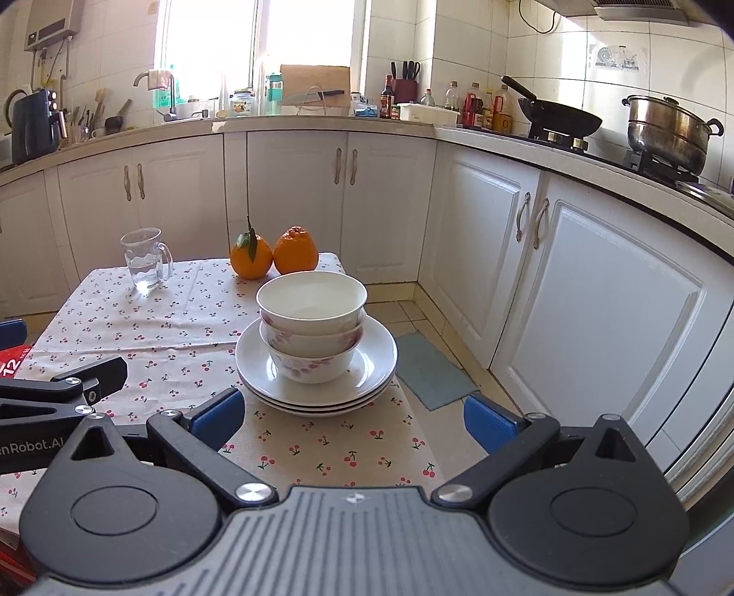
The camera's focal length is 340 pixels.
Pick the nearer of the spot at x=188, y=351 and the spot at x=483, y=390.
the spot at x=188, y=351
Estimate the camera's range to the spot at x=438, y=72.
129.8 cm
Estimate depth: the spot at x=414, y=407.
109.8 cm
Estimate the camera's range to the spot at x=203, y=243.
127.7 cm
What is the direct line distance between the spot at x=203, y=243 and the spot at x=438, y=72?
133.3 cm
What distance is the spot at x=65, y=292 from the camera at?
117.5 cm
